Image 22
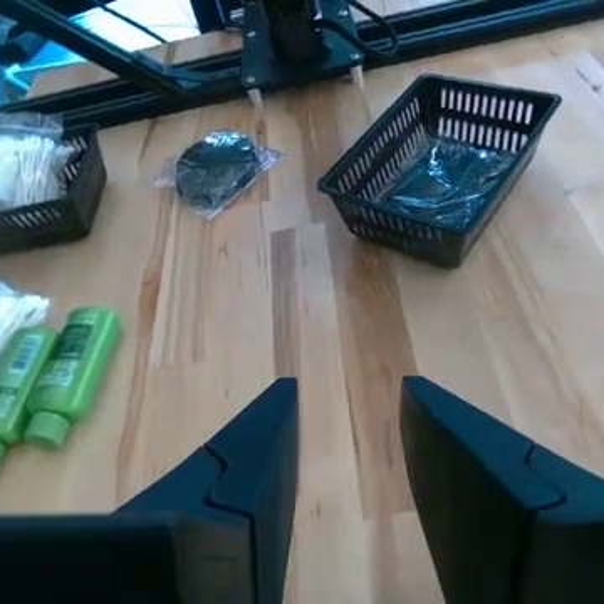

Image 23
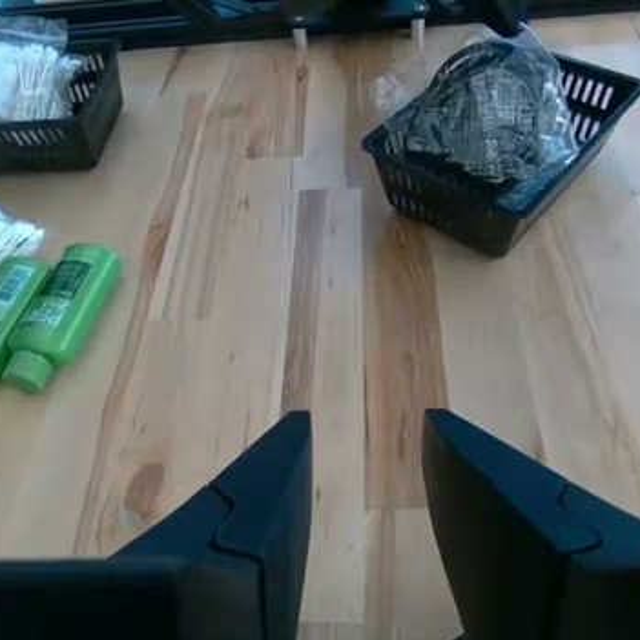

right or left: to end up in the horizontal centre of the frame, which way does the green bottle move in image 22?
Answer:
Right.
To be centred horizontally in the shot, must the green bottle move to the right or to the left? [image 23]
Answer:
Right.
